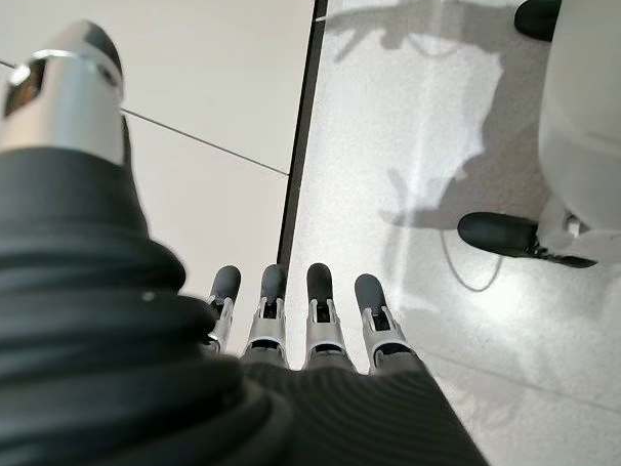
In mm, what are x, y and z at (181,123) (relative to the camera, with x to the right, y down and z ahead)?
(-165, -141, 396)

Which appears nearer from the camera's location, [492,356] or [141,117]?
[141,117]

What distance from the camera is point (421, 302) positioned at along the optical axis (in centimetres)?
57.7

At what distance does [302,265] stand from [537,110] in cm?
46.8

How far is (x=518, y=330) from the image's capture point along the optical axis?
0.533 metres

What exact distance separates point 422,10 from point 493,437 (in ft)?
2.376

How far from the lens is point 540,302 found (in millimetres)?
527

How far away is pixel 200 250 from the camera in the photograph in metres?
0.448

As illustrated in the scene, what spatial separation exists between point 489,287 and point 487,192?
15.2cm

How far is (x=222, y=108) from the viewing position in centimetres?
44.9

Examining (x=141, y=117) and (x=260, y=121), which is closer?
(x=141, y=117)

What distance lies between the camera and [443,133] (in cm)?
58.1

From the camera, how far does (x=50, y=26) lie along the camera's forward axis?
0.883 feet

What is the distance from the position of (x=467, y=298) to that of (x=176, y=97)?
527mm

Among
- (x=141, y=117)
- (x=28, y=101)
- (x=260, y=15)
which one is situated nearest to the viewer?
(x=28, y=101)

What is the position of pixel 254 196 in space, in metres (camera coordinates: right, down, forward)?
(-0.095, -0.063, 0.533)

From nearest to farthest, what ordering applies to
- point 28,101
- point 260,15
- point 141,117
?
point 28,101 < point 141,117 < point 260,15

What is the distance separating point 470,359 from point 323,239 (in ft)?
0.996

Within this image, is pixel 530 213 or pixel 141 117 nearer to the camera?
pixel 141 117

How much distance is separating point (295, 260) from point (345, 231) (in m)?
0.118

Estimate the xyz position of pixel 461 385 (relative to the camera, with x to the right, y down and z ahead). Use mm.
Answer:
(232, 235, 551)

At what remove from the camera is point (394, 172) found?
60.6cm

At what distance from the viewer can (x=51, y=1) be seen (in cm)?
26.7
